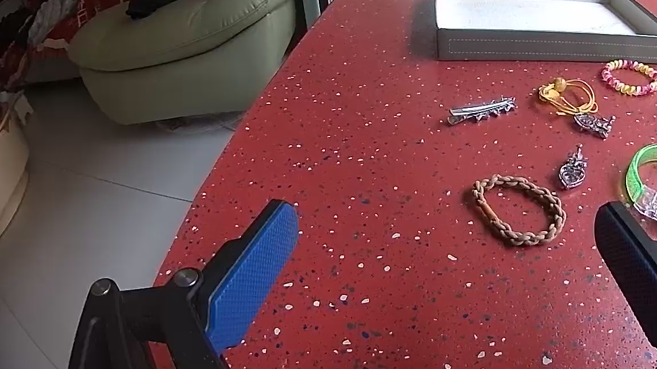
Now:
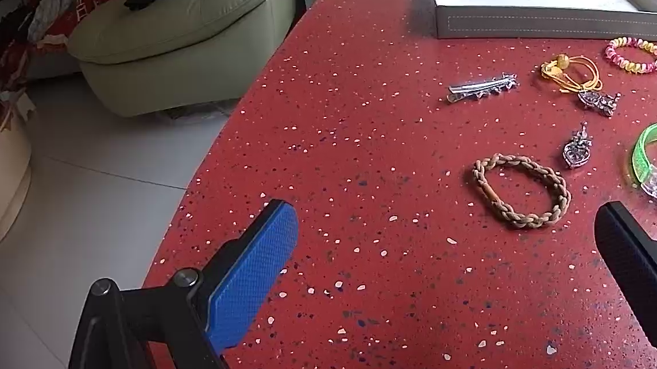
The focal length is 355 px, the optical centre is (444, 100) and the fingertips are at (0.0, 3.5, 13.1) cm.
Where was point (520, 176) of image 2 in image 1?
[518, 196]
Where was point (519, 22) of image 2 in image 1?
[518, 45]
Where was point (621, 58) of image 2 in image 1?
[616, 80]
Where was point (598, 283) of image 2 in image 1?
[592, 297]
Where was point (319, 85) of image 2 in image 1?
[322, 104]
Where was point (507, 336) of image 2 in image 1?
[505, 347]
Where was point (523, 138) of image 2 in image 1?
[521, 159]
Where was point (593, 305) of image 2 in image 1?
[587, 319]
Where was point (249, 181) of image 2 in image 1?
[254, 196]
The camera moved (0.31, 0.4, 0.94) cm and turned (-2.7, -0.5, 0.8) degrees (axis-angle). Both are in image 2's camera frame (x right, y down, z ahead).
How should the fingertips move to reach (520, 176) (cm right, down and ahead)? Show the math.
Same point in image 1: (518, 196)
Lens distortion: small
Without the rotation = (518, 196) rotated by (2.7, 0.5, -0.8) degrees = (522, 177)
Disparity in x = 522 - 520 = 2 px, too small to triangulate
Estimated depth: about 21.6 cm
Right of the camera: about 4.8 cm
Down from the camera: about 4.8 cm
From the fingertips = (right, down, depth) - fingertips = (4.8, 4.8, 21.6) - (0.0, 3.5, 13.1) = (4.8, 1.3, 8.5) cm
Is that point where the fingertips would close? no
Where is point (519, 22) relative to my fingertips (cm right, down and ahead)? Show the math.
Same point in image 1: (518, 45)
Lens distortion: small
Without the rotation = (518, 45) rotated by (2.7, 0.5, -0.8) degrees = (521, 27)
Disparity in y = 27 - 22 = 5 px, too small to triangulate
Estimated depth: about 34.7 cm
Right of the camera: about 7.6 cm
Down from the camera: about -7.9 cm
From the fingertips = (right, down, depth) - fingertips = (7.6, -7.9, 34.7) - (0.0, 3.5, 13.1) = (7.6, -11.4, 21.6) cm
Is that point where the fingertips would close? no
